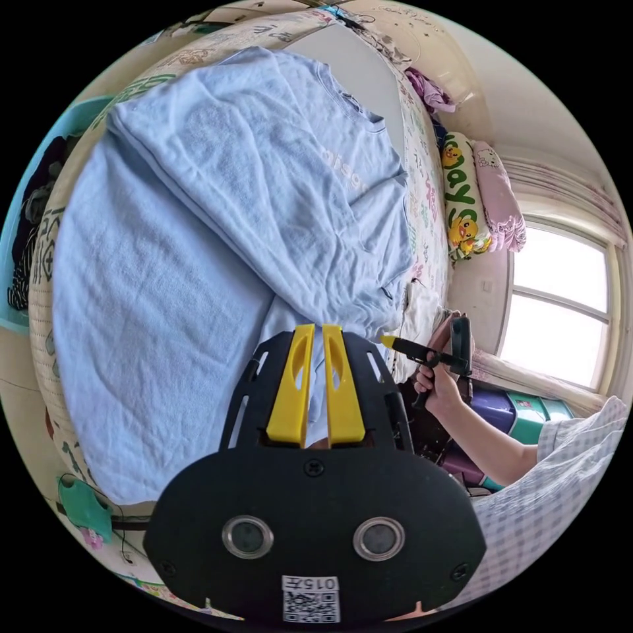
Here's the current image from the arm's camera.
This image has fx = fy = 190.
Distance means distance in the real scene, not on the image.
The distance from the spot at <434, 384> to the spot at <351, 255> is 273 mm.
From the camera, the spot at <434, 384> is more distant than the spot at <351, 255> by 50 mm.
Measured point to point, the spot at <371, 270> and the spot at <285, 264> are 160 mm apart.
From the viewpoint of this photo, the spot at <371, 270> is 279 mm away.
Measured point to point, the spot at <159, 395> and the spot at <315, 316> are 178 mm apart.
